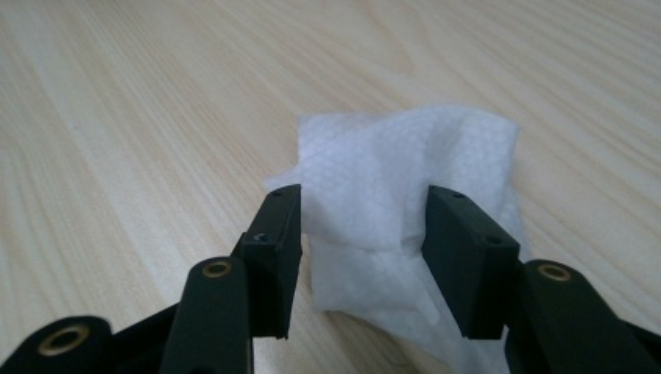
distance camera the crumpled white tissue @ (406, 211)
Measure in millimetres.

92

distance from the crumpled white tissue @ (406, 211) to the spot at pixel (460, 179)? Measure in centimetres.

1.9

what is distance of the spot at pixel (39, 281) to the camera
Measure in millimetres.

123

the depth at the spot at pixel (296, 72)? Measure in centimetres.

15.1

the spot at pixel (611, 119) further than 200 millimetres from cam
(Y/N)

N

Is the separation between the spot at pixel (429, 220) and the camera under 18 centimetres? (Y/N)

Y

